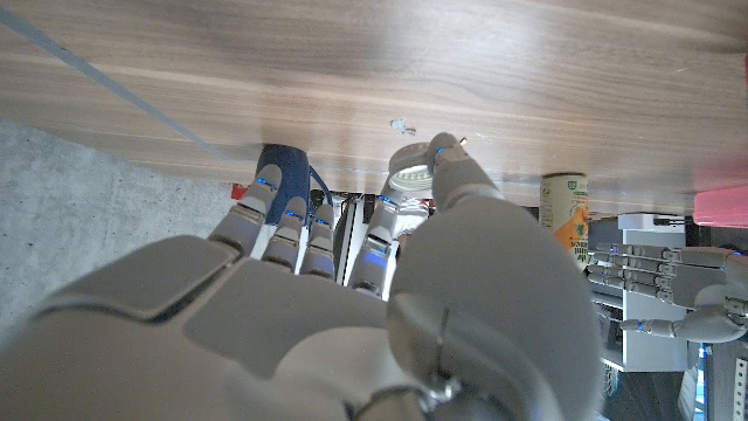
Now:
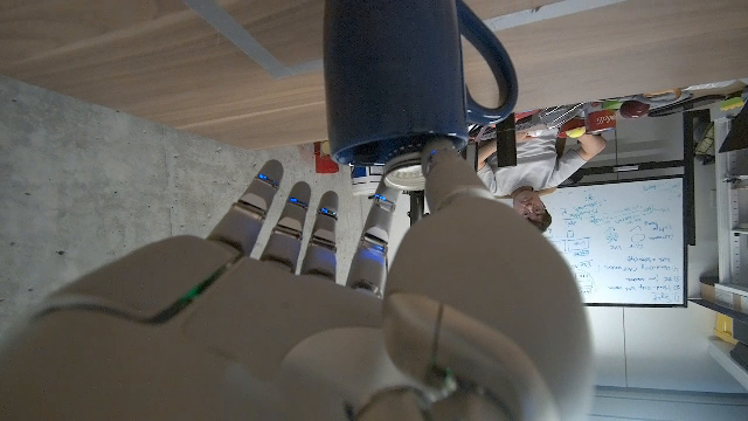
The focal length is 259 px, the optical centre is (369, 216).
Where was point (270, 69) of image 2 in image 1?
[221, 157]
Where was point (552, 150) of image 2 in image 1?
[424, 209]
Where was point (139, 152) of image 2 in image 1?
[96, 176]
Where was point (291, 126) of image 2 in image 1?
[222, 174]
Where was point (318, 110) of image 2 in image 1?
[245, 172]
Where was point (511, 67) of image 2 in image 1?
[330, 198]
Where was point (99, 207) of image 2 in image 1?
[62, 214]
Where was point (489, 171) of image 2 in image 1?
hidden
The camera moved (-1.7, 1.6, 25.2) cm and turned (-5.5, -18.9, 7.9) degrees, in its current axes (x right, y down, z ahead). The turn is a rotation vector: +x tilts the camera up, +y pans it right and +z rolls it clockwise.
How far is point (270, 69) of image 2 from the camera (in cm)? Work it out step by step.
Match in image 1: (221, 157)
Lens distortion: small, but non-square pixels can throw off triangulation
Estimated depth ≈ 25.4 cm
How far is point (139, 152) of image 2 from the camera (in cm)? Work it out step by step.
Match in image 1: (96, 176)
Lens distortion: small
Without the rotation = (96, 176) rotated by (5.5, 18.9, -7.9) degrees = (228, 187)
Parallax in x = 228 - 139 = 89 px
Pixels from centre = 228 - 369 = -141 px
Depth = (focal length × move right - pixels from centre × move ahead) / parallax = (259 × (-1.7) - (-141) × 25.2) / 89 = (-440.3 - (-3553.2)) / 89 = 3112.9 / 89 = 35.0 cm
